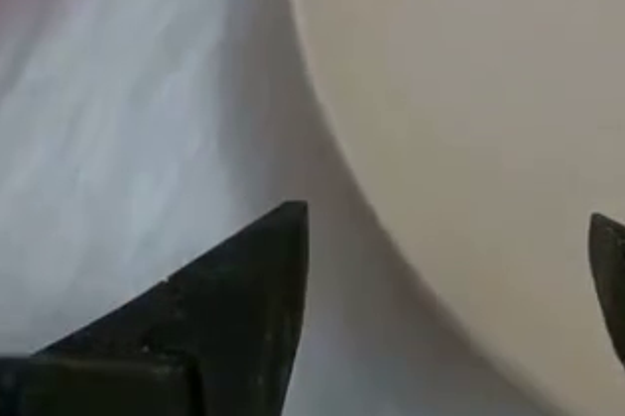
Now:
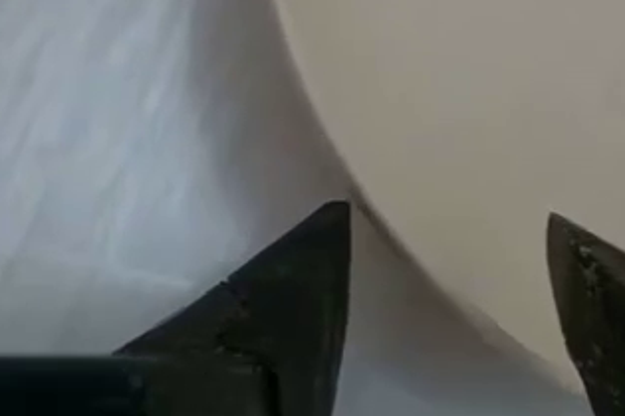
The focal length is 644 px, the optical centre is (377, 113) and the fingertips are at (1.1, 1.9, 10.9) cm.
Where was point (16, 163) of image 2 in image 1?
[59, 195]
